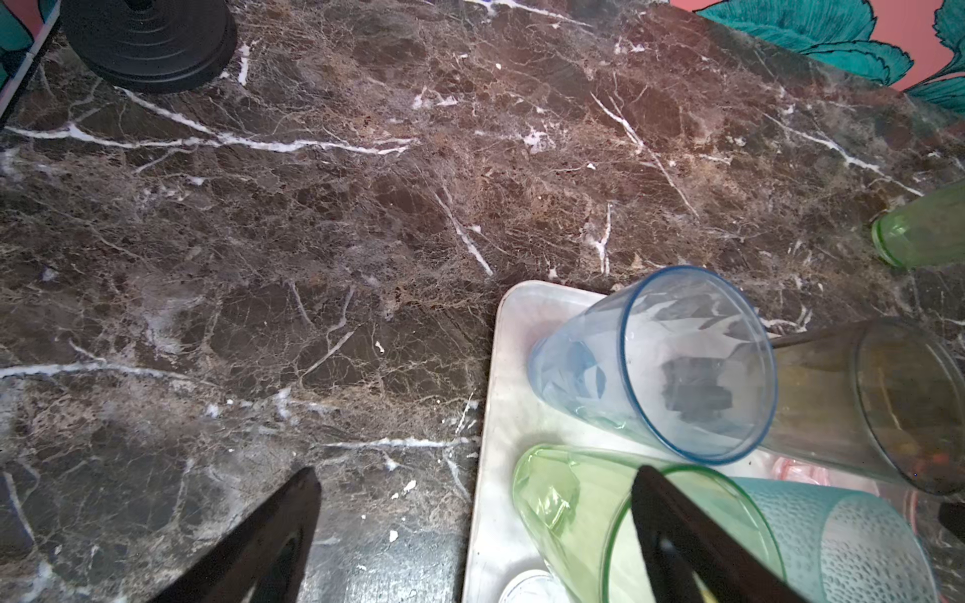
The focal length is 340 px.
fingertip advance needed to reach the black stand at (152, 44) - 10 inches.
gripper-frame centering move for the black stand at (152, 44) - Left 10 inches; up 5 inches.
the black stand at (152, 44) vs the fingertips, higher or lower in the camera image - Higher.
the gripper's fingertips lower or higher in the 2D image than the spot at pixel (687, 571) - Higher.
